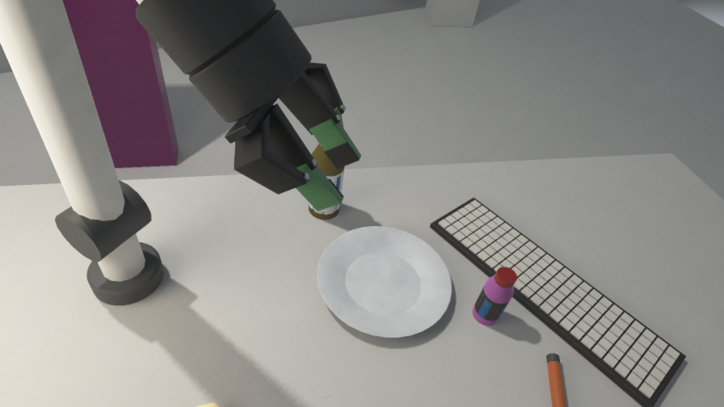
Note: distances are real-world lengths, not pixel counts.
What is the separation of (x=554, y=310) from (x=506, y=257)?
0.12 meters

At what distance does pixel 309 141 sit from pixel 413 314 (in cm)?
175.9

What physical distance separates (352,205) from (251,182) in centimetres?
20.6

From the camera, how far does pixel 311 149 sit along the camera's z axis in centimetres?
230.6

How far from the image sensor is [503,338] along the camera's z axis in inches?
27.62

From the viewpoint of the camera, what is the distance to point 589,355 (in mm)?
683

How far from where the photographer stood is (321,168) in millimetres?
757

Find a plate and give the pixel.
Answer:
[384,282]

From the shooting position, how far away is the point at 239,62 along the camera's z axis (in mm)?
261

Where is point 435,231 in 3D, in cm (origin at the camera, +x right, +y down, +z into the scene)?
(14.0, 5.3, 84.7)

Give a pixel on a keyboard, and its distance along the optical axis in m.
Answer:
[565,302], 0.745 m

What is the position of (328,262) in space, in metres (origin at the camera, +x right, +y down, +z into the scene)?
(-0.056, 0.098, 0.750)

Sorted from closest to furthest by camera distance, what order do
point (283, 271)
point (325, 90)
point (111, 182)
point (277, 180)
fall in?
point (277, 180), point (325, 90), point (111, 182), point (283, 271)

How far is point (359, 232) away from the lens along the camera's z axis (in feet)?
2.63

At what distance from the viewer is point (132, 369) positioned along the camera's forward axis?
23.71 inches

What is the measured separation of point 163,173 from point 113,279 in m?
1.53

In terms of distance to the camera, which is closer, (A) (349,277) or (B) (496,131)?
(A) (349,277)

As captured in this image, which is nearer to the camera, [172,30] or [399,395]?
[172,30]

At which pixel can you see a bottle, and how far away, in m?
[494,296], 0.666 m

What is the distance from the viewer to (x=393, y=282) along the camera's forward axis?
75.1 centimetres
